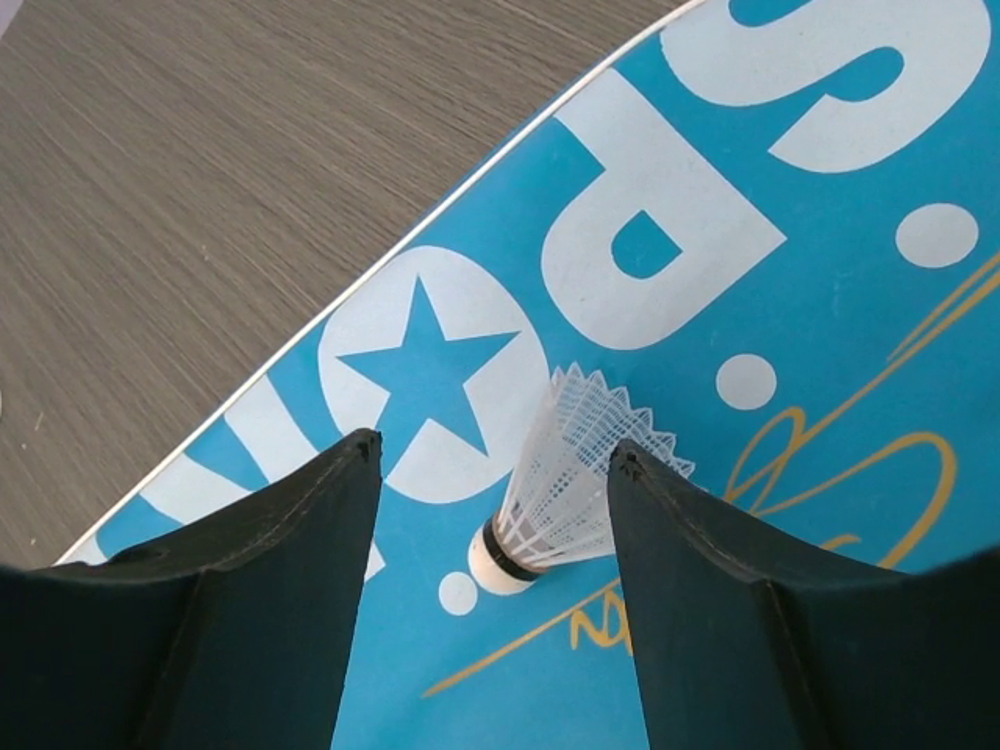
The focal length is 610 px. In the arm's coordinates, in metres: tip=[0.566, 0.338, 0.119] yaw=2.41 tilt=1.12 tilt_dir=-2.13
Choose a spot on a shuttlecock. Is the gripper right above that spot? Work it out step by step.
Shuttlecock: pixel (571, 471)
Spot straight below the gripper: (551, 464)
Offset right in the picture ≈ 0.006 m
Offset up in the picture ≈ -0.002 m
Picture right, in the arm's axes = (cos(yaw), sin(yaw)) = (cos(2.41), sin(2.41)) = (-0.744, 0.668)
Picture up, in the arm's axes = (-sin(yaw), cos(yaw)) = (-0.668, -0.744)
Move = offset right · picture right + offset up · picture up = 0.006 · (-0.744, 0.668) + (-0.002) · (-0.668, -0.744) = (-0.003, 0.005) m
Goal = tip + move = (0.566, 0.338) + (-0.003, 0.005) = (0.563, 0.343) m
Distance to move = √((-0.003)² + 0.005²) = 0.006 m
Lined up (within 0.02 m)? 0.006 < 0.02, so yes
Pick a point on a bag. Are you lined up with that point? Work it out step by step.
Bag: pixel (750, 235)
Spot straight below the gripper: (551, 464)
Offset right in the picture ≈ 0.067 m
Offset up in the picture ≈ 0.078 m
Picture right, in the arm's axes = (cos(yaw), sin(yaw)) = (cos(2.41), sin(2.41)) = (-0.744, 0.668)
Picture up, in the arm's axes = (-sin(yaw), cos(yaw)) = (-0.668, -0.744)
Move = offset right · picture right + offset up · picture up = 0.067 · (-0.744, 0.668) + 0.078 · (-0.668, -0.744) = (-0.102, -0.013) m
Goal = tip + move = (0.566, 0.338) + (-0.102, -0.013) = (0.464, 0.325) m
Distance to move = √((-0.102)² + (-0.013)²) = 0.103 m
Lined up (within 0.02 m)? 0.103 ≥ 0.02, so no
